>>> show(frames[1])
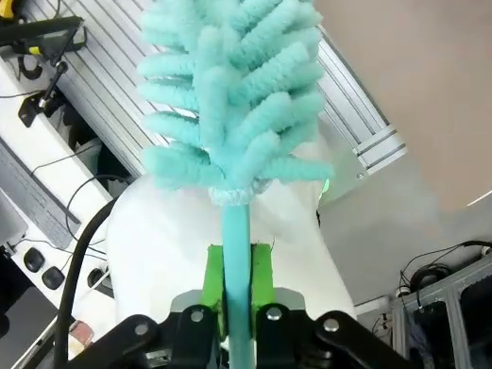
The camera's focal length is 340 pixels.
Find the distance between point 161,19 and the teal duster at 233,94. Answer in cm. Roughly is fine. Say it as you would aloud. four centimetres
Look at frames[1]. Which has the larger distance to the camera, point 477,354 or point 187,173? point 477,354
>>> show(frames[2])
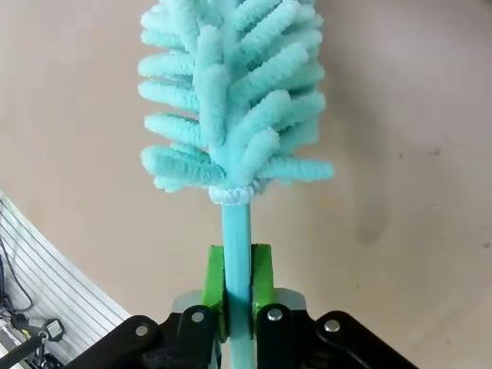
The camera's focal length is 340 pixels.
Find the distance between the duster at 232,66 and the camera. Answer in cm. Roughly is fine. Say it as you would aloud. ten centimetres
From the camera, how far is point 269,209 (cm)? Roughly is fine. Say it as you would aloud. twenty-five centimetres
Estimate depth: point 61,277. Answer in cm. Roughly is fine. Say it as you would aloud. fifty-seven centimetres
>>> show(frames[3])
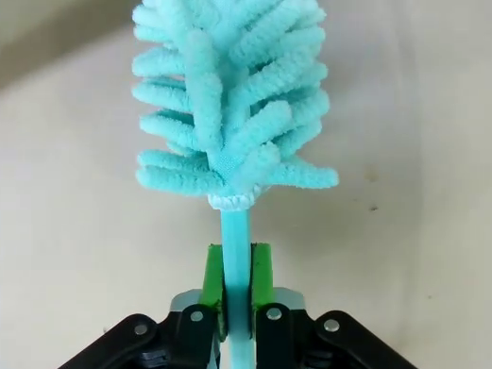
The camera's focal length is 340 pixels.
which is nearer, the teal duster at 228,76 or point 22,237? the teal duster at 228,76
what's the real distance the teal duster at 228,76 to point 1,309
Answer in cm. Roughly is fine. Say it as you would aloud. thirty-six centimetres
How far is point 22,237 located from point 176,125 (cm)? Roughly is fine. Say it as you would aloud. twenty-three centimetres
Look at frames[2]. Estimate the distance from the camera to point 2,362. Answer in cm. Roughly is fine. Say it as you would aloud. forty centimetres
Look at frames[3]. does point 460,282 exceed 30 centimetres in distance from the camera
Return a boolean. false
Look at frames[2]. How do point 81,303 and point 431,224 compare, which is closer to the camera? point 431,224
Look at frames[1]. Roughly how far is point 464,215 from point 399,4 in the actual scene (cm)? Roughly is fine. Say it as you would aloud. one hundred twenty-five centimetres
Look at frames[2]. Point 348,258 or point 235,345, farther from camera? point 348,258
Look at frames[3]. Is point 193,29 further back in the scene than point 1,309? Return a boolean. false
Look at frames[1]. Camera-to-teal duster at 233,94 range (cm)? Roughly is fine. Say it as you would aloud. ten centimetres
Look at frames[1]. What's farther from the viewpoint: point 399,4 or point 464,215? point 464,215
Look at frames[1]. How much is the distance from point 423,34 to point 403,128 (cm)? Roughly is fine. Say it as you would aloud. twelve centimetres
